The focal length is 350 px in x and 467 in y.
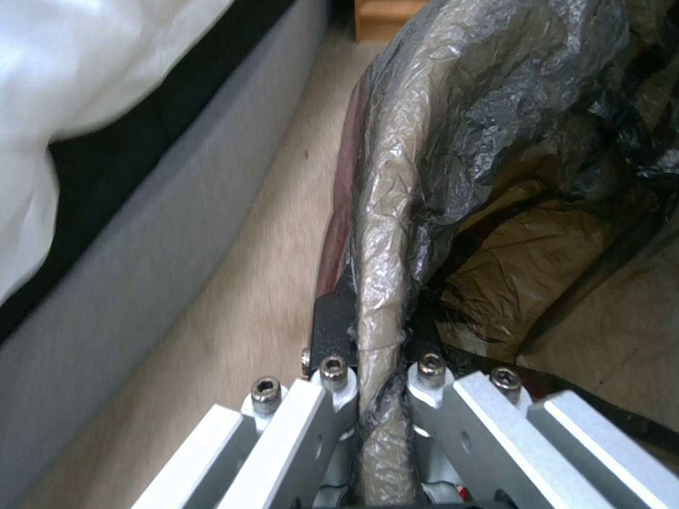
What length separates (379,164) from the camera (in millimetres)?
114

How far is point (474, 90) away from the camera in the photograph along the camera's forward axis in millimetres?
128

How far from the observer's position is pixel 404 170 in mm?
113

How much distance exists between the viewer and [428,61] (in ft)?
0.388

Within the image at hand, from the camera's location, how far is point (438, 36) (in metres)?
0.121

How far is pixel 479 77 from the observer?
0.126 meters

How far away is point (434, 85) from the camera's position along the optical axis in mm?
117

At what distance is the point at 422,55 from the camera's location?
120mm
